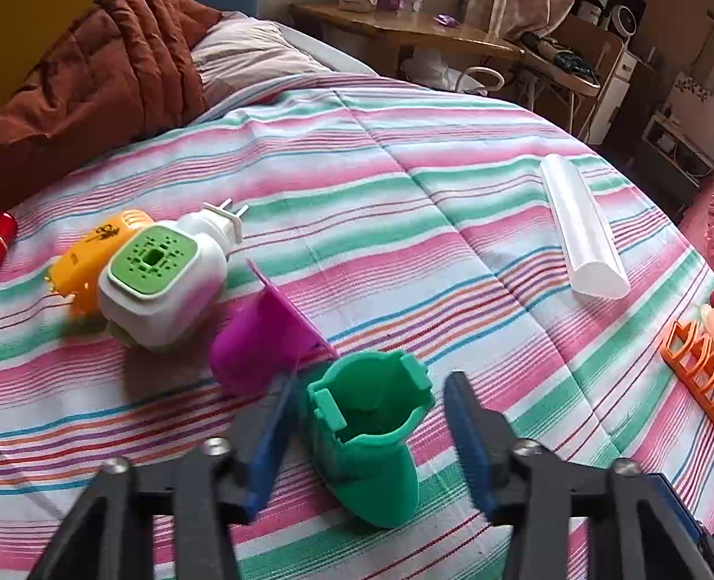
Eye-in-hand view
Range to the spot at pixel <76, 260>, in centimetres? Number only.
13.8

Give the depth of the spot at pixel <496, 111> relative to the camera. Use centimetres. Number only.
39.1

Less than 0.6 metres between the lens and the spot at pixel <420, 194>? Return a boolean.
True

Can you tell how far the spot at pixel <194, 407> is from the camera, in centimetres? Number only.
13.5

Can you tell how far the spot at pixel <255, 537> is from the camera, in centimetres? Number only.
10.5

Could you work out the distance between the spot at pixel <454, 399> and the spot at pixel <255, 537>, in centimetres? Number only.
9.1

